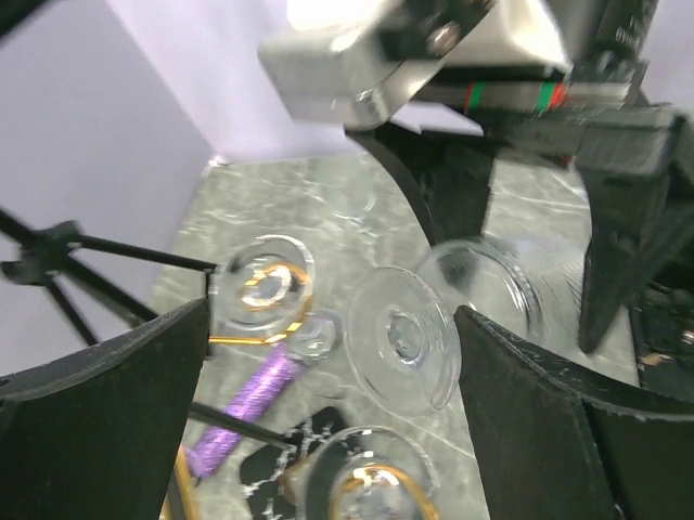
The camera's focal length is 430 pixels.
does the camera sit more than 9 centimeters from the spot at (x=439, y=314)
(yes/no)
yes
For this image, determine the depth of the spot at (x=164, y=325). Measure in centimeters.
11.7
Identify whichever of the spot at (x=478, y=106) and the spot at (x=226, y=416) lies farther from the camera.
spot at (x=226, y=416)
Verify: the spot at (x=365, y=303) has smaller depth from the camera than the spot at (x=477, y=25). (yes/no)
no
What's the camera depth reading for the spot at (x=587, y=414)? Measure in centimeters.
6.5
